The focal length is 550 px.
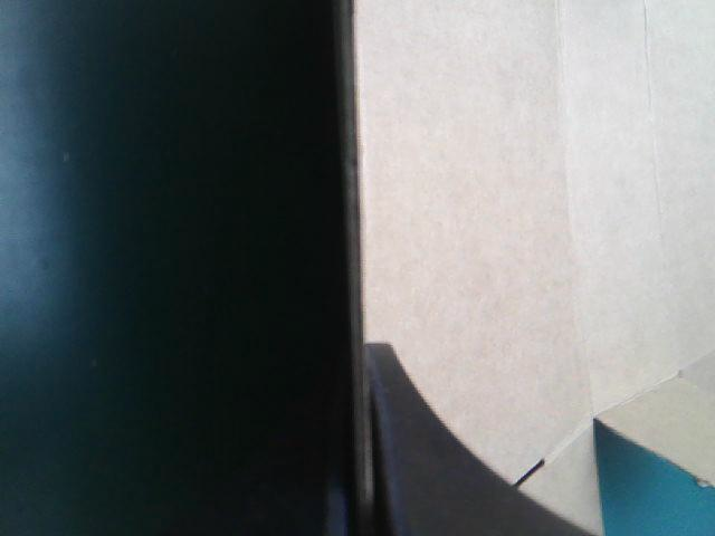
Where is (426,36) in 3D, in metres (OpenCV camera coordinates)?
(0.031, -0.087, 0.235)

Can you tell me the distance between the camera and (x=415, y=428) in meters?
0.083

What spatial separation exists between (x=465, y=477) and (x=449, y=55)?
208 mm

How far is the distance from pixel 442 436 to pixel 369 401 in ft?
0.055

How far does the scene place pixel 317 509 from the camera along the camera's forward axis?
0.206 feet

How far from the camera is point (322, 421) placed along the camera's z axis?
0.085 meters

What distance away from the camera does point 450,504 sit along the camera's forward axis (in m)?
0.064

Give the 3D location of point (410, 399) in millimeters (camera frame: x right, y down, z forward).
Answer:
(10, 26, 92)

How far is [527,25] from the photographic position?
277 mm

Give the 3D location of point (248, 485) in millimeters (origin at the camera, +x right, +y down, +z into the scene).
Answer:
(-13, 30, 69)

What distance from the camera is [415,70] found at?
9.09 inches

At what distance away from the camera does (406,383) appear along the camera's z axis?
0.098m

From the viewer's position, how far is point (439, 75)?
0.240 m

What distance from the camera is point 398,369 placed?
10.3 centimetres

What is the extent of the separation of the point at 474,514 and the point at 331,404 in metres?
0.034
